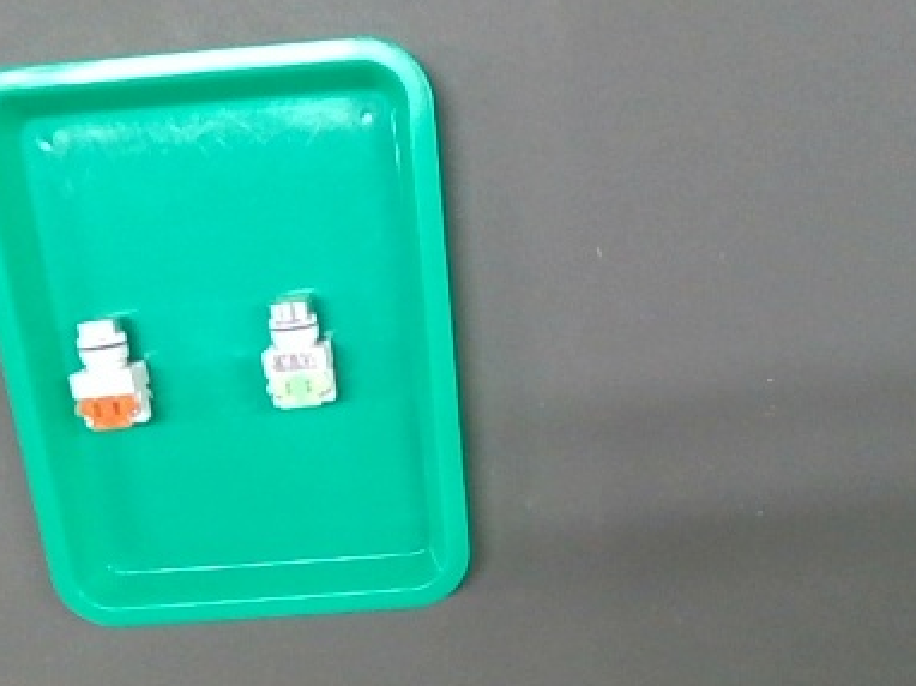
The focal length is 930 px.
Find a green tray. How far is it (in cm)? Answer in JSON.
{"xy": [164, 193], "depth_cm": 53.9}
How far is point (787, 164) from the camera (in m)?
0.53
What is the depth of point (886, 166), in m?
0.53
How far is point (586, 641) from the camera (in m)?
0.62
